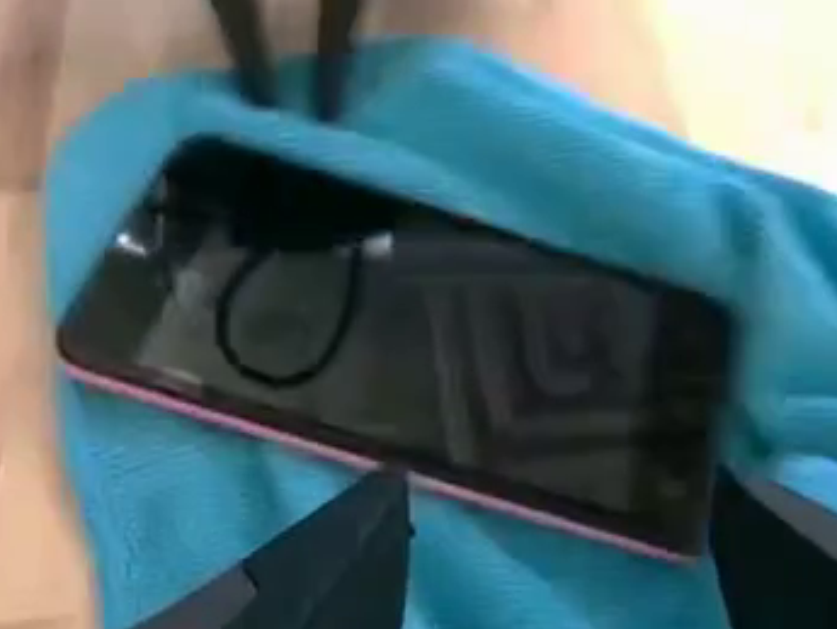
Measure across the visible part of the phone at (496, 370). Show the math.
Real span ≈ 15.4 cm
Edges: (107, 248), (718, 441)
Span in the image = √((718 − 107)² + (441 − 248)²) = 641 px
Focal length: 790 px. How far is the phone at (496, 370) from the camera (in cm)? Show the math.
Distance from the camera = focal length × real span / span in the image = 790 × 15.4 / 641 = 19.0 cm
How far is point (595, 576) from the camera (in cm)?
17.6
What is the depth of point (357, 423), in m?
0.178
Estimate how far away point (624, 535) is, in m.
0.177
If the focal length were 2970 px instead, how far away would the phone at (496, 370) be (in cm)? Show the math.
Distance from the camera = focal length × real span / span in the image = 2970 × 15.4 / 641 = 71.4 cm
